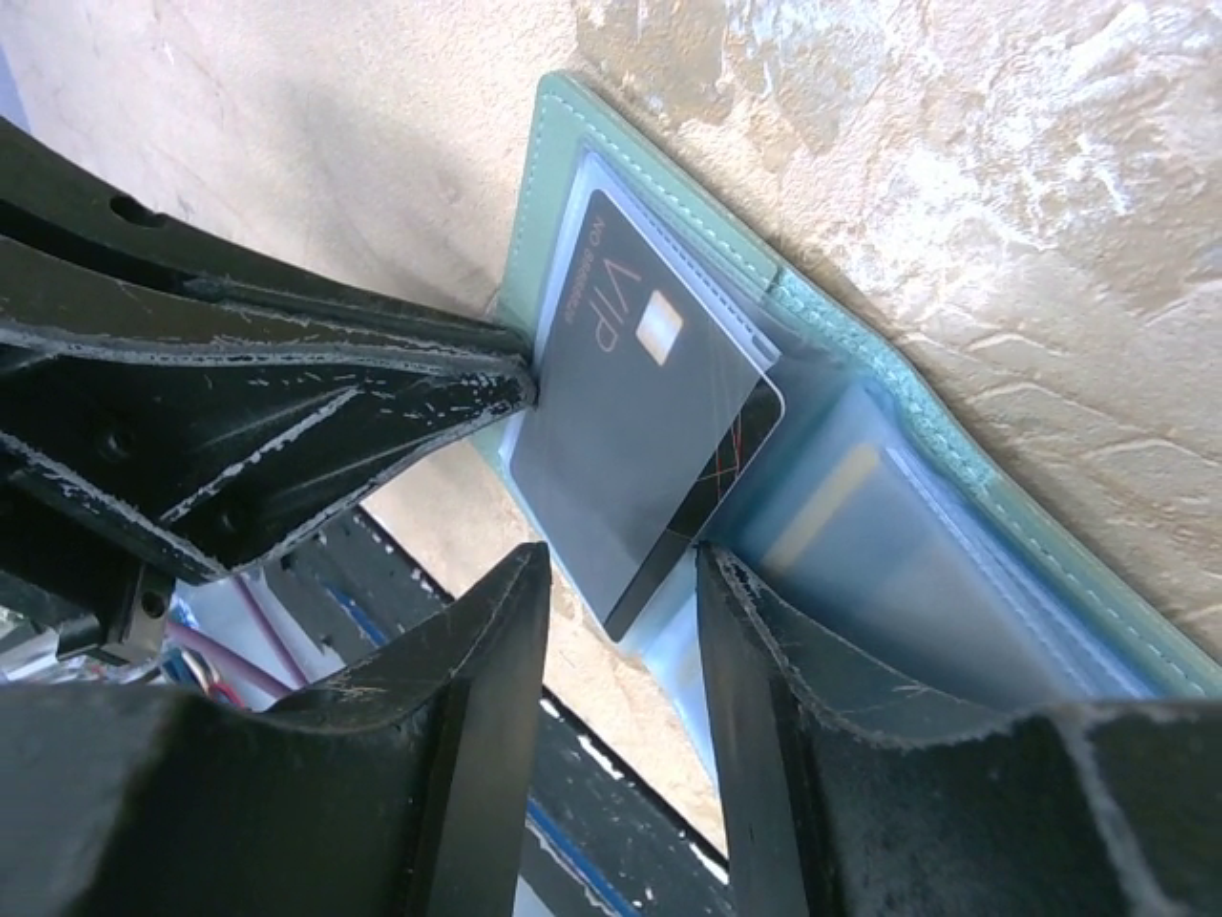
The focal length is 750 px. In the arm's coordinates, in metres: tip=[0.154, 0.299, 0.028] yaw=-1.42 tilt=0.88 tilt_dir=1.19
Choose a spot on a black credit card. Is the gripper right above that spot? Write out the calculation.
Black credit card: at (652, 415)
Spot straight below the gripper: (646, 545)
Error right in the picture ≈ 0.001 m
Error up in the picture ≈ 0.029 m
Picture right, in the arm's axes = (cos(yaw), sin(yaw)) = (cos(-1.42), sin(-1.42)) = (0.150, -0.989)
Picture up, in the arm's axes = (-sin(yaw), cos(yaw)) = (0.989, 0.150)
Move = error right × picture right + error up × picture up = 0.001 × (0.150, -0.989) + 0.029 × (0.989, 0.150) = (0.029, 0.003) m
New position = tip + move = (0.154, 0.299) + (0.029, 0.003) = (0.183, 0.302) m
Distance to move = √(0.029² + 0.003²) = 0.029 m
Lined up (within 0.02 m)? 0.029 ≥ 0.02, so no
